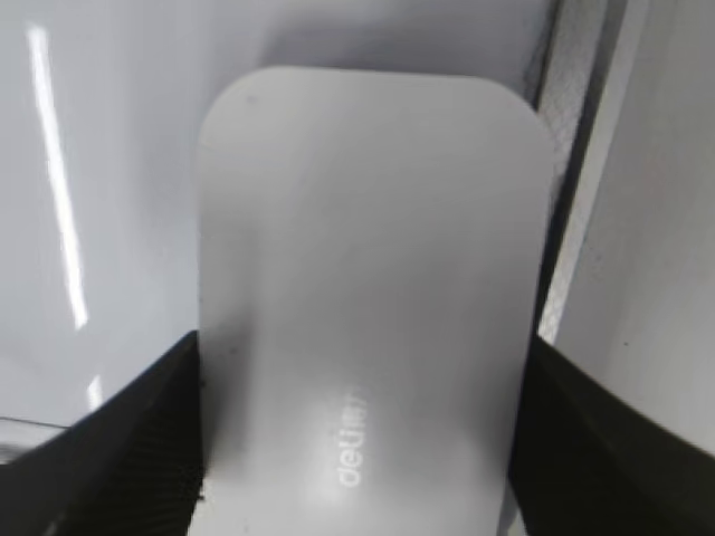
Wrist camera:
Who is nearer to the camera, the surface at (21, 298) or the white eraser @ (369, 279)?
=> the white eraser @ (369, 279)
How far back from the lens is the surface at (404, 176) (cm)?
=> 9.2 cm
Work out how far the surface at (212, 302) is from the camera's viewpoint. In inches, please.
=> 3.9 in
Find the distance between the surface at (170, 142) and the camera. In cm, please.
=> 13.9 cm
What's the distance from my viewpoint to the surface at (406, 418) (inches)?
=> 4.0 in
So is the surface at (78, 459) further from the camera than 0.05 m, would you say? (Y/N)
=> Y
